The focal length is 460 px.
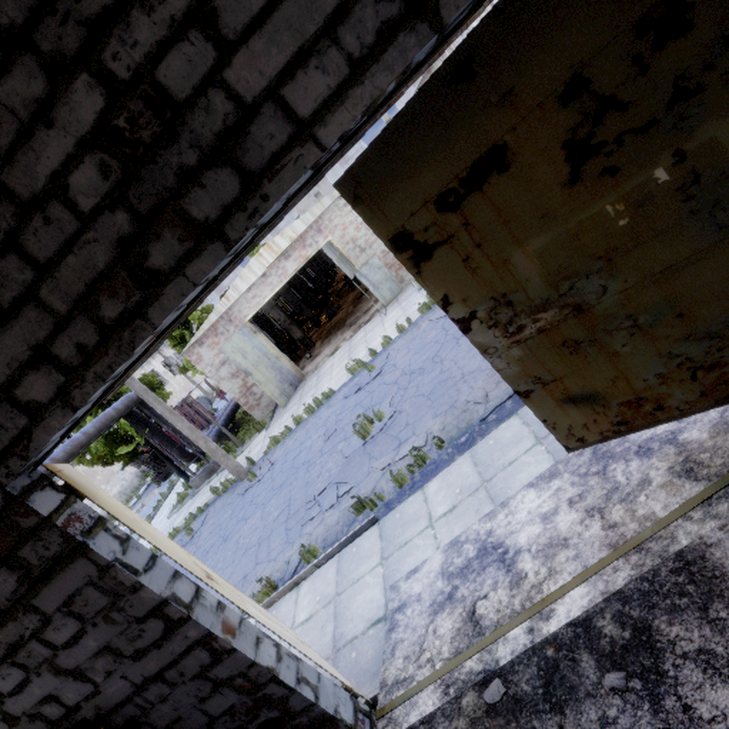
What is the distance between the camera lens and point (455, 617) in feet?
15.6

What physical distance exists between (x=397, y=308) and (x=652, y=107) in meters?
16.3

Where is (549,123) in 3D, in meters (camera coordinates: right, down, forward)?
(1.36, -1.75, 3.35)

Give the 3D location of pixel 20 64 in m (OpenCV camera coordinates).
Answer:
(-1.80, -1.57, 2.47)

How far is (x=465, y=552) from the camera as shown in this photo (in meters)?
5.64

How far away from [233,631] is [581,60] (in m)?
5.07

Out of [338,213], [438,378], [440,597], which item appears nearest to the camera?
[440,597]

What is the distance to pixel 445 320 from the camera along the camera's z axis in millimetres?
13459

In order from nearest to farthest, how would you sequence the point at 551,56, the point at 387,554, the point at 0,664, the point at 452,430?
the point at 551,56 → the point at 0,664 → the point at 387,554 → the point at 452,430

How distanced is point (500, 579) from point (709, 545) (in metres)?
2.01

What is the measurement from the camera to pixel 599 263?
3.80m

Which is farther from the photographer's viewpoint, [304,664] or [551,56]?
[304,664]

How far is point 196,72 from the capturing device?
8.16ft

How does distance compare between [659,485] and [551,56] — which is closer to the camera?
[551,56]

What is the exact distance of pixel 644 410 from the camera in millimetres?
4477

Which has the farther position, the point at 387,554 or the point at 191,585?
the point at 387,554

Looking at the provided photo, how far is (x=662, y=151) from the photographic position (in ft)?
10.5

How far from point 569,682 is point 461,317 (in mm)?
3191

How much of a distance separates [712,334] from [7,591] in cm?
605

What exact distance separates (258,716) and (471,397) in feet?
20.0

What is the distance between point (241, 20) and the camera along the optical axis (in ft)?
7.94

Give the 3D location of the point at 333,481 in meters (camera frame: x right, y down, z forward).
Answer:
(-0.72, 2.77, 10.69)

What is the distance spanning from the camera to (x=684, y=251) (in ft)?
11.6
